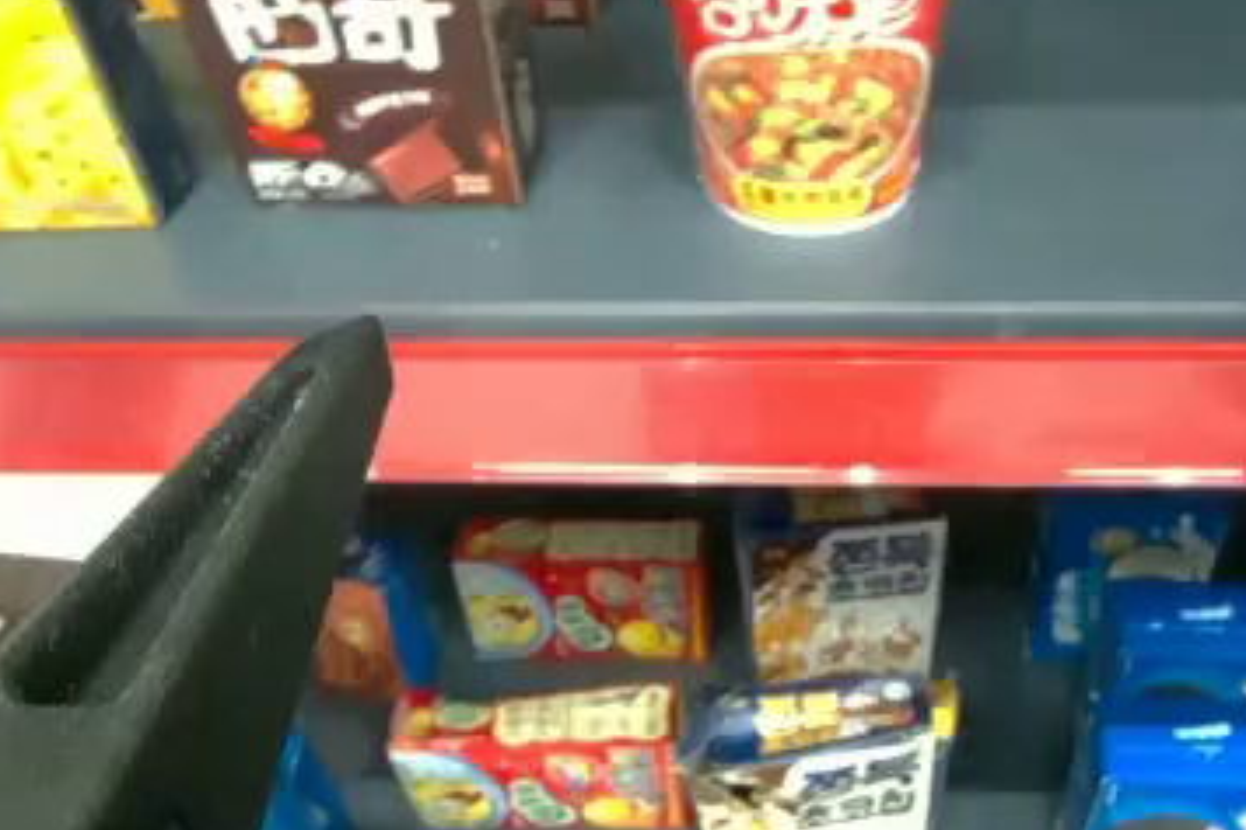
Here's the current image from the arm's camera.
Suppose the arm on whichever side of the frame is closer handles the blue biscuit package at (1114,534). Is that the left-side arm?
no
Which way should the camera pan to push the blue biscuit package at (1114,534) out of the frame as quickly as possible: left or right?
left
